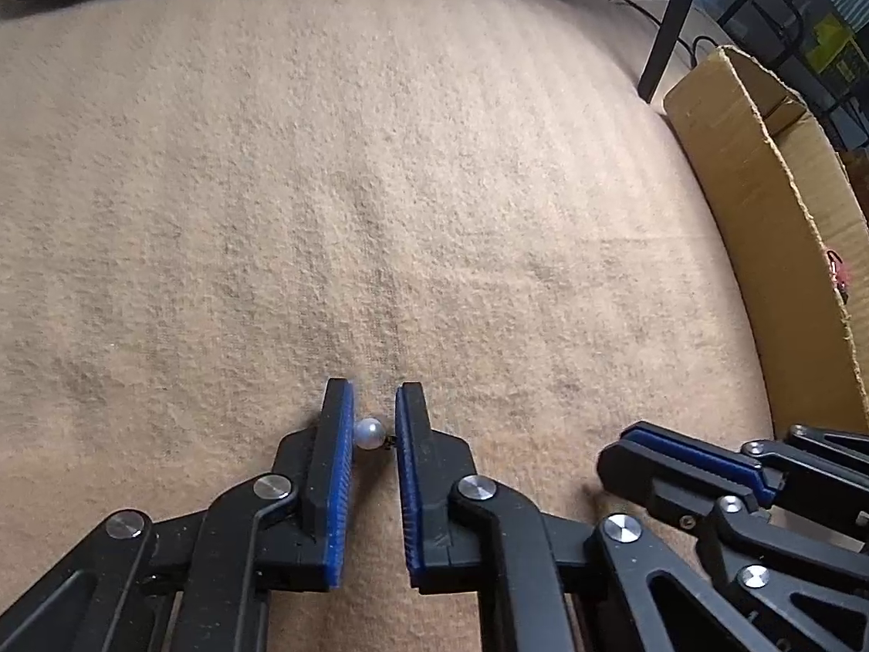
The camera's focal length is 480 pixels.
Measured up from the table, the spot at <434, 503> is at 49 mm.
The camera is 129 mm above the table.
